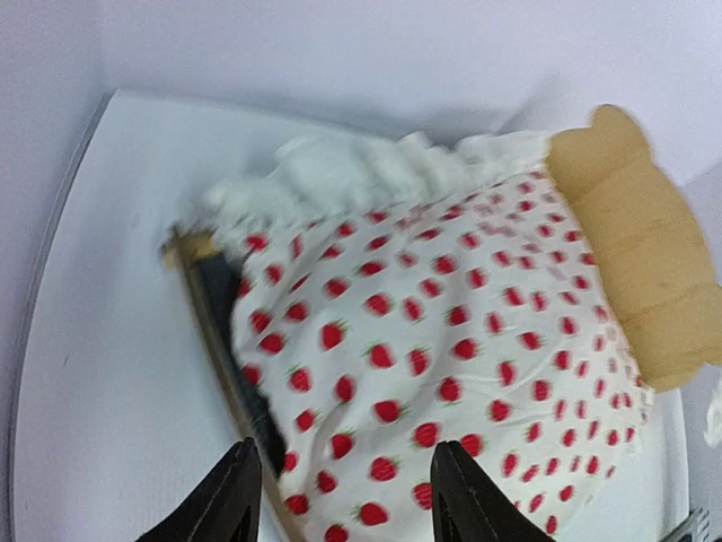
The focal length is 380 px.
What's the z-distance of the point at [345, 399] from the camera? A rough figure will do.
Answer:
23 centimeters
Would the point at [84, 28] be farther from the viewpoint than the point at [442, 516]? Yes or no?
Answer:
Yes
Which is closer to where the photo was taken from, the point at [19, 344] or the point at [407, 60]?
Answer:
The point at [19, 344]
